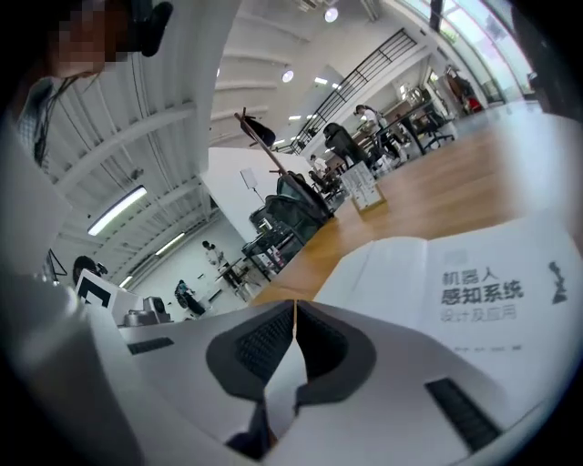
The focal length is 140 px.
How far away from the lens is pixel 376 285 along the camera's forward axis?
176 millimetres

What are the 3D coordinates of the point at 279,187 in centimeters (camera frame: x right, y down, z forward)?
(-12.6, -33.3, 94.4)

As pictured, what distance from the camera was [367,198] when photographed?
41.8cm

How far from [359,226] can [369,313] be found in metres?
0.278

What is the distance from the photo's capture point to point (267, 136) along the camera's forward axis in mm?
880

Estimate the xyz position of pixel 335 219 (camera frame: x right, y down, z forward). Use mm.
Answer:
(167, -66, 584)

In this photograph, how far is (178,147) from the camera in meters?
1.664

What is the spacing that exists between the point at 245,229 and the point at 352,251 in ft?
9.688

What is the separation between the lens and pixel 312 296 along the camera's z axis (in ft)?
0.841

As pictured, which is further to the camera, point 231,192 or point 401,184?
point 231,192

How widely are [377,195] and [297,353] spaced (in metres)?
0.454

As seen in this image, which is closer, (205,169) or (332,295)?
(332,295)

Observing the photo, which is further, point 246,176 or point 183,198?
point 183,198

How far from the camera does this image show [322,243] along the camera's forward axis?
0.460 metres

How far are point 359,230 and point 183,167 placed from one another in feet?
10.940

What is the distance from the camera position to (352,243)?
12.77 inches

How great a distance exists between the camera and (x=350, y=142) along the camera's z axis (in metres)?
1.540
